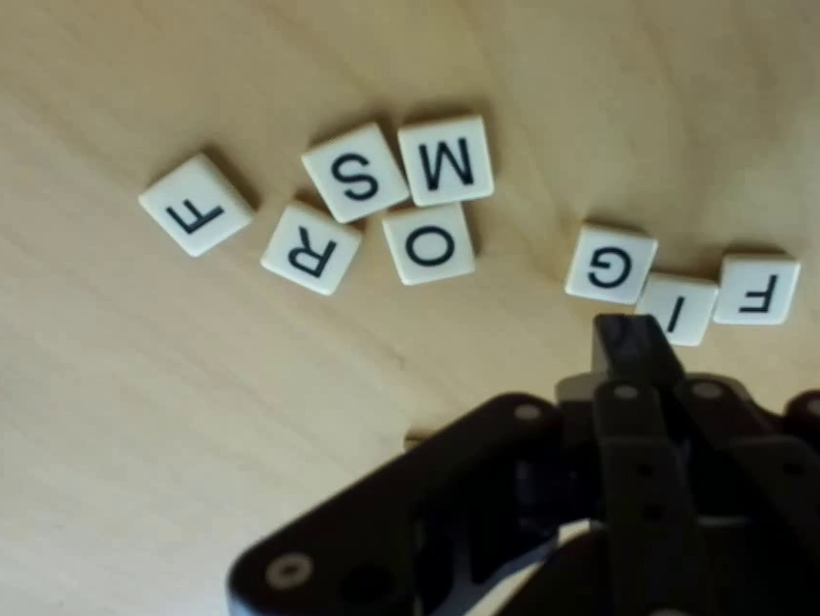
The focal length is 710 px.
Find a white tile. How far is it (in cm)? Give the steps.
Position in the image: (191, 201)
Opposite edges: (168, 173), (224, 240)
Apparent size = √((224 - 168)² + (240 - 173)²) = 87 px
Actual size ≈ 1.8 cm
Depth = focal length · actual size / apparent size = 710 · 1.8 / 87 = 14.7 cm
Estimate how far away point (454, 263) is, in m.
0.17
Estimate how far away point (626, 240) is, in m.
0.17
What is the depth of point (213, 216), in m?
0.16
